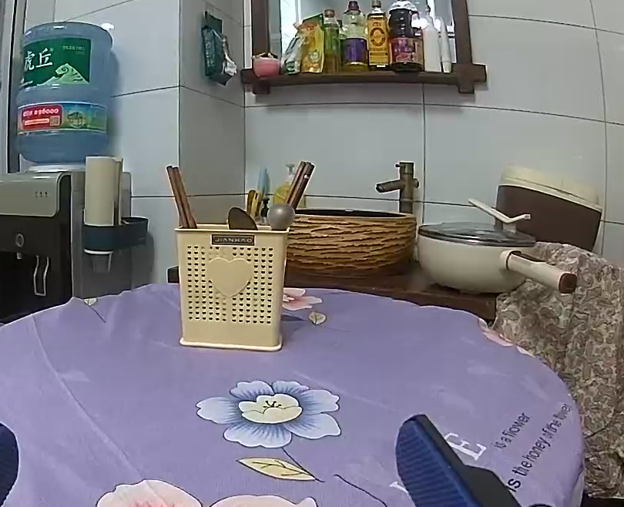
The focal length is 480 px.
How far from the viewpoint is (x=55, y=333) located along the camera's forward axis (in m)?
0.586

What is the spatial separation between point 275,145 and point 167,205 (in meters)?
0.473

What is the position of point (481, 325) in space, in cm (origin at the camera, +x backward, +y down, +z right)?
(-70.3, 10.6, 27.0)

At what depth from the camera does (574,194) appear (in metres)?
1.093

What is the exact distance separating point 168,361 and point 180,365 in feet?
0.064

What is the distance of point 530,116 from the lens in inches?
50.74

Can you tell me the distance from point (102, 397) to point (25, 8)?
4.382 ft

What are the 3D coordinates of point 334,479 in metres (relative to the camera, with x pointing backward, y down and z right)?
(-0.313, 0.160, 0.022)

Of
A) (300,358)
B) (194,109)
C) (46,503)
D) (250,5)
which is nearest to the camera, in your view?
(46,503)

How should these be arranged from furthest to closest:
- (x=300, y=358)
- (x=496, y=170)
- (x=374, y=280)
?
(x=496, y=170), (x=374, y=280), (x=300, y=358)

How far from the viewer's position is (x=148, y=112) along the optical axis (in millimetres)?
1191

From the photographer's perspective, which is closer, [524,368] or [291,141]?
[524,368]

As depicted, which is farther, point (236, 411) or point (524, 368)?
point (524, 368)

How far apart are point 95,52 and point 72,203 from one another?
1.371 feet

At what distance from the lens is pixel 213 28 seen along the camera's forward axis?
49.51 inches

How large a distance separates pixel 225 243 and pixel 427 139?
999 millimetres

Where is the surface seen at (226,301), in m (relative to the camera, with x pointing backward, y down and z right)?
(-0.586, 0.060, -0.106)

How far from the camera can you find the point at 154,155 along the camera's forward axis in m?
1.201

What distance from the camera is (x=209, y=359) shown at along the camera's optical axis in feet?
1.812

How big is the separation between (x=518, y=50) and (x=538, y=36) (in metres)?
0.088

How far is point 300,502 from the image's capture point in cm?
28.5

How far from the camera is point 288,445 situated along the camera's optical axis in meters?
0.365

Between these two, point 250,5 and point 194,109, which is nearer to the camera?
point 194,109
